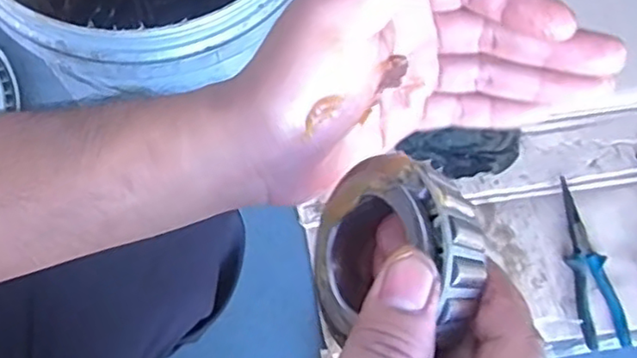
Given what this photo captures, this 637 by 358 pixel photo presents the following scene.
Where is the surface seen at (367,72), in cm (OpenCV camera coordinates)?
(1.7, -3.8, 22.9)

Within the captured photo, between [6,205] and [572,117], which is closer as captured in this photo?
[6,205]

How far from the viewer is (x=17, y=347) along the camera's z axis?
408mm

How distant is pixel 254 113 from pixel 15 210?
0.114 m

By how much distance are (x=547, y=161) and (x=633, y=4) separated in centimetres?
27.5

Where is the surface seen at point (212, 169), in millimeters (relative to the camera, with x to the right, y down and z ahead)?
(-42, -4, 245)

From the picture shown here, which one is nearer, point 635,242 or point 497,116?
point 497,116

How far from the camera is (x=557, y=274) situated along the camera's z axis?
0.838 m

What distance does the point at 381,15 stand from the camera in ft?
0.747

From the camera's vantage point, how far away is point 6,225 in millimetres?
255

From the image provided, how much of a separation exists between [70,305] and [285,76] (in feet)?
1.025

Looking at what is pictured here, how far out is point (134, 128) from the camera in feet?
0.810

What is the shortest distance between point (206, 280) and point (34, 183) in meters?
0.311

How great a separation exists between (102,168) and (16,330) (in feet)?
0.754

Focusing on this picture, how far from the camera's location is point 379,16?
0.227 meters

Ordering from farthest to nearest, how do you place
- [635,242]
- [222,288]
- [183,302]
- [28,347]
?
[635,242], [222,288], [183,302], [28,347]

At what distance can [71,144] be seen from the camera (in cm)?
24.7

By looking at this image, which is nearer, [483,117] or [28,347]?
[483,117]

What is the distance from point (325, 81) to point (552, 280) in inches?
27.13

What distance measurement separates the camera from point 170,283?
0.499 meters

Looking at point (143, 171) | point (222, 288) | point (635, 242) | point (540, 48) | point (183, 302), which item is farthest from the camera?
point (635, 242)

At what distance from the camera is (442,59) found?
290 mm

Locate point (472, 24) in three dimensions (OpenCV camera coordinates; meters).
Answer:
(0.063, -0.066, 0.279)
